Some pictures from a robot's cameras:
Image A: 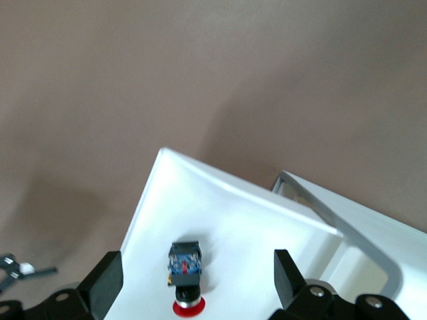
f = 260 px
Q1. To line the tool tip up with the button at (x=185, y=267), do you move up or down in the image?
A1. down

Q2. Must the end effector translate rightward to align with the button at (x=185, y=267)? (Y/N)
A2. N

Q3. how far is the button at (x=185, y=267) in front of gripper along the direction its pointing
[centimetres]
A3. 11.5 centimetres

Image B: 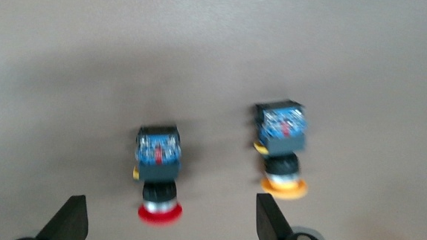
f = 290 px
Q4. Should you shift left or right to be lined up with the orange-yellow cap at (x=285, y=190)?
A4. right

